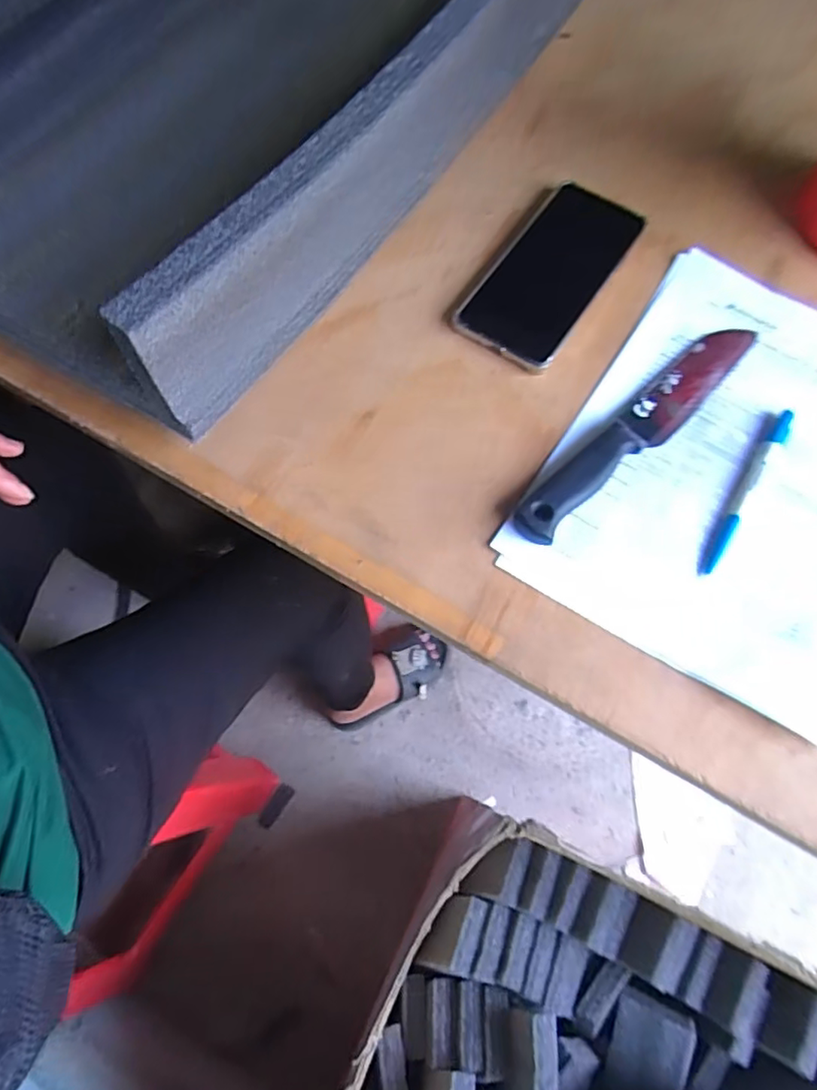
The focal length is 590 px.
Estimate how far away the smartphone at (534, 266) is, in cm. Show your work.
Edge pixels: (599, 196), (491, 351)
Real span parallel to the image plane ~ 14.1 cm
Span in pixels = sqrt((599 - 491)**2 + (351 - 196)**2) = 189 px
Depth = focal length * real span / span in pixels = 590 * 14.1 / 189 = 44.0 cm
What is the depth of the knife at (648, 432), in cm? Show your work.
Edge pixels: (522, 536), (746, 329)
Real span parallel to the image plane ~ 20.3 cm
Span in pixels = sqrt((746 - 522)**2 + (536 - 329)**2) = 305 px
Depth = focal length * real span / span in pixels = 590 * 20.3 / 305 = 39.3 cm
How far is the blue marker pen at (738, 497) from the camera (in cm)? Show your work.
Edge pixels: (787, 409), (703, 576)
Real span parallel to the image plane ~ 12.0 cm
Span in pixels = sqrt((787 - 703)**2 + (576 - 409)**2) = 187 px
Depth = focal length * real span / span in pixels = 590 * 12.0 / 187 = 37.9 cm
